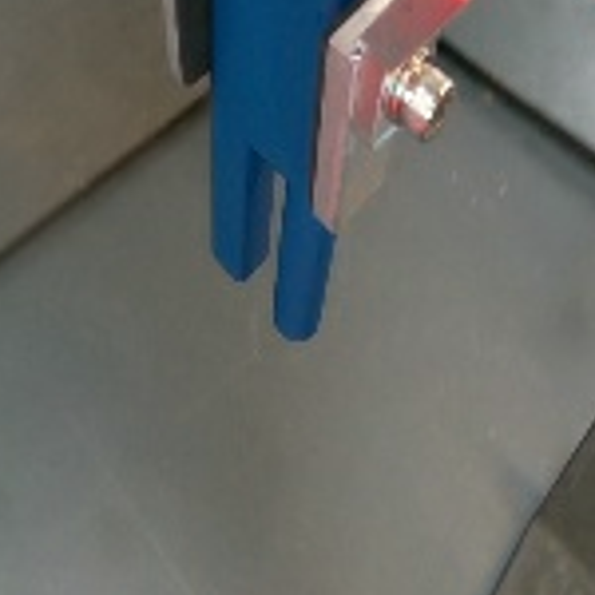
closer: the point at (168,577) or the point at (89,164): point at (168,577)
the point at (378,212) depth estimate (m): 0.298
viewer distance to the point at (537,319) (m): 0.282
